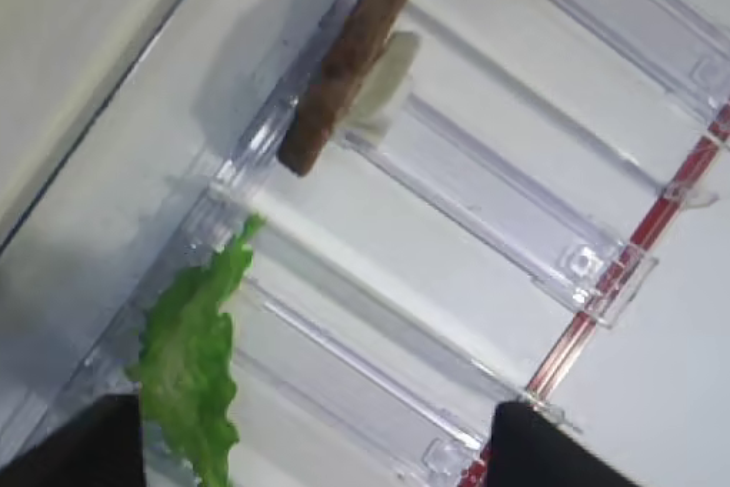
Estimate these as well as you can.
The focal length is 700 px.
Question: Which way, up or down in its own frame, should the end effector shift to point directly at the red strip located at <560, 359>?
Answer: Move the gripper down.

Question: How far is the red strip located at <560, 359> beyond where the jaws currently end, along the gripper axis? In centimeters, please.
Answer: 18.2 cm along the approach axis.

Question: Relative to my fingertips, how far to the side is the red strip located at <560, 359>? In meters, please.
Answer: About 0.110 m to the right.

